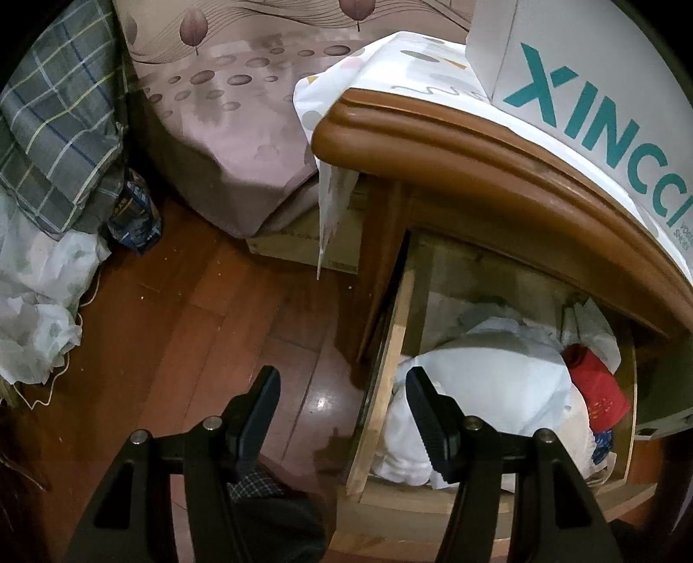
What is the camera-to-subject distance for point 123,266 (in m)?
0.626

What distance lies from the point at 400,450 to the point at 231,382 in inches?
16.68

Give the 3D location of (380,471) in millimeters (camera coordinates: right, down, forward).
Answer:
(32, 145, 186)

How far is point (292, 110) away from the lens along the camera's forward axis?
365mm

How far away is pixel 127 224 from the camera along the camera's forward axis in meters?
0.545

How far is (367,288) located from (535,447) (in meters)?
0.202

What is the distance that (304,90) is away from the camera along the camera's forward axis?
30.3 centimetres

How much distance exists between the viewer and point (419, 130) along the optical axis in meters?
0.082

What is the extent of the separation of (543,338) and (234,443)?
0.259 metres

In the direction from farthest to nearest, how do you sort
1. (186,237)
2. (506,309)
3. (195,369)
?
1. (186,237)
2. (195,369)
3. (506,309)

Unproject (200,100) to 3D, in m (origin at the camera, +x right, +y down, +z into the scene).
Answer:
(-0.264, -0.369, 0.343)

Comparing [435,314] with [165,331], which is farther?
[165,331]

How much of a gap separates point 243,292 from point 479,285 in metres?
0.490

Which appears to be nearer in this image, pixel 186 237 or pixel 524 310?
pixel 524 310

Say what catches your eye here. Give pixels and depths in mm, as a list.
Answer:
- wooden floor (182, 312): 563 mm
- wooden drawer (392, 354): 196 mm

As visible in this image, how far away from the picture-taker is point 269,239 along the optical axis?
0.557 m

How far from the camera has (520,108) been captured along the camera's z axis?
8.5cm

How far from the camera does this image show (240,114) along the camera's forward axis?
37.1cm
